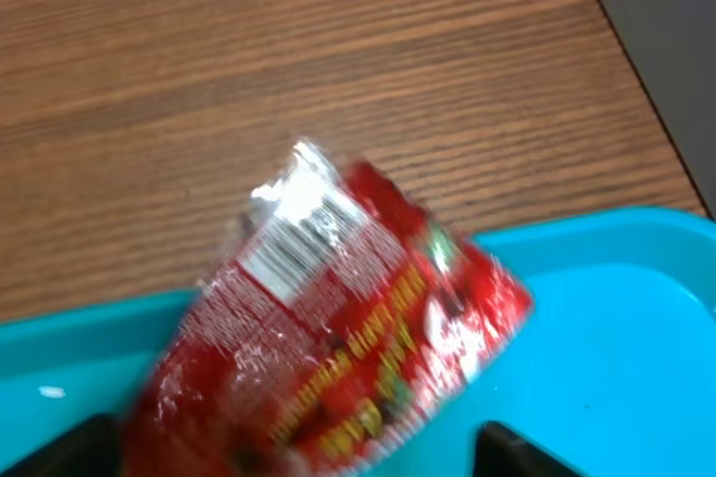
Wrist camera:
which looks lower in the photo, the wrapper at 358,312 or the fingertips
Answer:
the fingertips
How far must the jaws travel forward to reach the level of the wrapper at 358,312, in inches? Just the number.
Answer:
1.1
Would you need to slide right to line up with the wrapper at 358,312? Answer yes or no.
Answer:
yes
